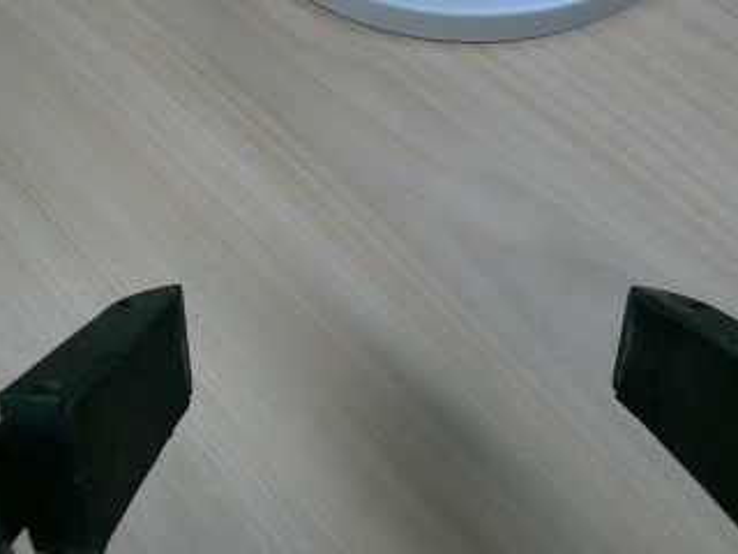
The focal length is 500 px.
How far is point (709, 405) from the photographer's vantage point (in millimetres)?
73

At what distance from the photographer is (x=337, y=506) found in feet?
0.468

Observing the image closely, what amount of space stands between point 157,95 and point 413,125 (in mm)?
94

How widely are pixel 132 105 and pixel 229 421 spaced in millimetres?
118

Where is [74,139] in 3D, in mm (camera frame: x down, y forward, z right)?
(-49, 177, -106)

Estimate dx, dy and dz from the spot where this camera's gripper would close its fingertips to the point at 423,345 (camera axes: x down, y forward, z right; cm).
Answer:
(1.4, 4.1, 1.0)

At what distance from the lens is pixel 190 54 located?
18.4cm

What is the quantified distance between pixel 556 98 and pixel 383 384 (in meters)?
0.113

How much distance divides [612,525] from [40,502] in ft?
0.456

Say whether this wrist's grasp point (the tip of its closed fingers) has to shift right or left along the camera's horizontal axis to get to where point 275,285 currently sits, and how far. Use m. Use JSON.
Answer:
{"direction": "left", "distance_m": 0.036}

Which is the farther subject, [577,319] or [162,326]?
[577,319]

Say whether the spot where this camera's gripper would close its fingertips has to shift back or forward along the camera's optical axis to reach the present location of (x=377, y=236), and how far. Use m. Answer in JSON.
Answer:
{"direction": "forward", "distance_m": 0.050}

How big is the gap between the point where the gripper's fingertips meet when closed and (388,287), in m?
0.046

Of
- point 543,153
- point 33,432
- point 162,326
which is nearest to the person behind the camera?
point 33,432

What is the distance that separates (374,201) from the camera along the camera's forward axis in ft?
0.544

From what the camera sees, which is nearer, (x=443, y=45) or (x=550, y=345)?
(x=550, y=345)

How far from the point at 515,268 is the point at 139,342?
0.116 metres

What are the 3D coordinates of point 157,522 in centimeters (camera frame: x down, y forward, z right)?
(7.1, 14.3, -6.1)

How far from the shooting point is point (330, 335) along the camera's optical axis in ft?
0.509

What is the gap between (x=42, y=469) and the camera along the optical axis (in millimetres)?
60

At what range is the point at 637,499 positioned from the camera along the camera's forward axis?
0.459ft

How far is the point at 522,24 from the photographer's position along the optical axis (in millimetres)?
173

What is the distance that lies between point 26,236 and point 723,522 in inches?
9.08

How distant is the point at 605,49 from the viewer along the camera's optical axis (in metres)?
0.177

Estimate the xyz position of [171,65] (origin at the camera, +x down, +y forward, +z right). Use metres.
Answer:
(-0.078, 0.183, -0.073)

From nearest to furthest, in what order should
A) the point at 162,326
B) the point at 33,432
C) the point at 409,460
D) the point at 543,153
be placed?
the point at 33,432
the point at 162,326
the point at 409,460
the point at 543,153
